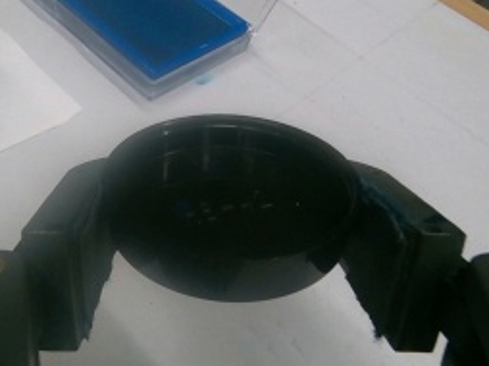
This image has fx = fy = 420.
Give your best guess for how wide the round black dome-shaped cap is.
[A] 5.1 cm [B] 2.4 cm
=> [A]
Estimate the distance between the camera and the round black dome-shaped cap.
[A] 5.1 cm [B] 2.4 cm [C] 1.2 cm [D] 10.6 cm
=> [D]
